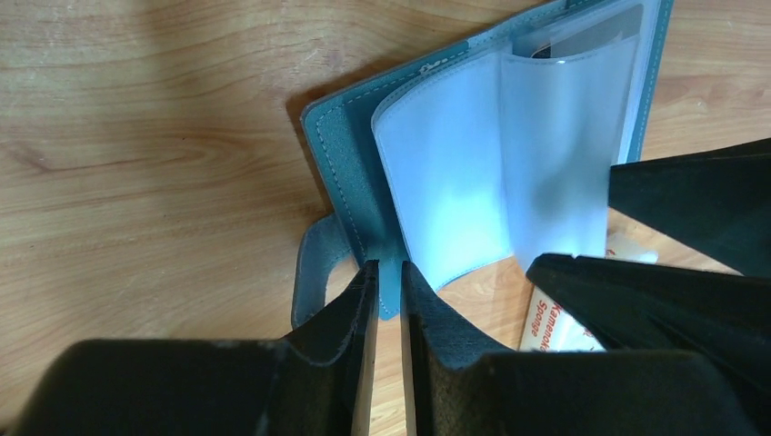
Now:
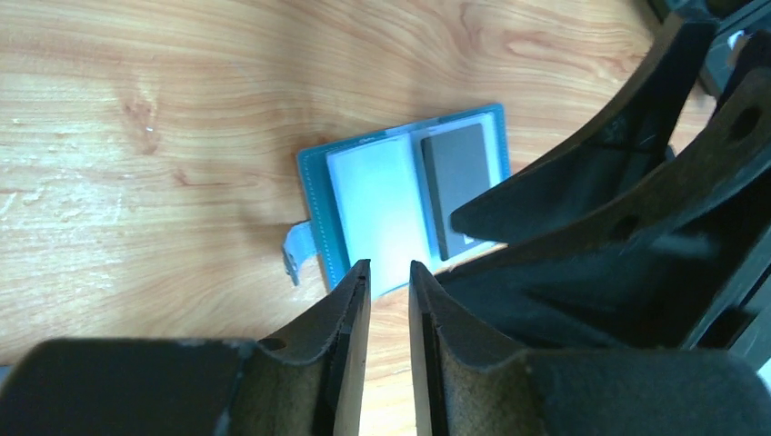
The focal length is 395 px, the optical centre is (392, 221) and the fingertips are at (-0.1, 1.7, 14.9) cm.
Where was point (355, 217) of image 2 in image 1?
[410, 198]
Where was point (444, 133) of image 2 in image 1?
[576, 34]
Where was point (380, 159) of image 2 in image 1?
[458, 100]
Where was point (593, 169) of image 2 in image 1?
out of view
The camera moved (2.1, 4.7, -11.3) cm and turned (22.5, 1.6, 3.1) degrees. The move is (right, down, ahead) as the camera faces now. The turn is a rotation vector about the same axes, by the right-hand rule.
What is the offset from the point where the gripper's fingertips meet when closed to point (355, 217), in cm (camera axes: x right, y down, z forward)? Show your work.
In image 1: (410, 198)
Lens distortion: small
Without the rotation = (410, 198) rotated by (-22.5, -1.6, -3.1) degrees = (403, 357)
Parallax in y = 357 − 217 = 140 px
Pixels from centre = 357 − 221 = 136 px
Depth = (focal length × move down − pixels from centre × move ahead) ÷ parallax = (395 × 4.7 − 136 × (-11.3)) ÷ 140 = (1856.5 − (-1536.8)) ÷ 140 = 3393.3 ÷ 140 = 24.2 cm
Right of the camera = (x − centre x) × depth ÷ focal length = (355 − 392) × 24.2 ÷ 395 = -2.3 cm
Down from the camera = (y − centre y) × depth ÷ focal length = (217 − 221) × 24.2 ÷ 395 = -0.2 cm
Offset = (right, down, depth) − fingertips = (-2.3, -0.2, 24.2) − (-0.1, 1.7, 14.9) = (-2.2, -1.9, 9.3) cm
If I closed now, would that point be between the fingertips? no
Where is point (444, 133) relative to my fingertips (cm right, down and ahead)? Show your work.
In image 1: (576, 34)
Lens distortion: small
Without the rotation = (576, 34) rotated by (-22.5, -1.6, -3.1) degrees = (540, 194)
Parallax in x = 540 − 444 = 96 px
Pixels from centre = 540 − 392 = 148 px
Depth = (focal length × move right − pixels from centre × move ahead) ÷ parallax = (395 × 2.1 − 148 × (-11.3)) ÷ 96 = (829.5 − (-1672.4)) ÷ 96 = 2501.9 ÷ 96 = 26.1 cm
Right of the camera = (x − centre x) × depth ÷ focal length = (444 − 392) × 26.1 ÷ 395 = 3.4 cm
Down from the camera = (y − centre y) × depth ÷ focal length = (133 − 221) × 26.1 ÷ 395 = -5.8 cm
Offset = (right, down, depth) − fingertips = (3.4, -5.8, 26.1) − (-0.1, 1.7, 14.9) = (3.5, -7.5, 11.2) cm
If I closed now, would that point be between the fingertips? no
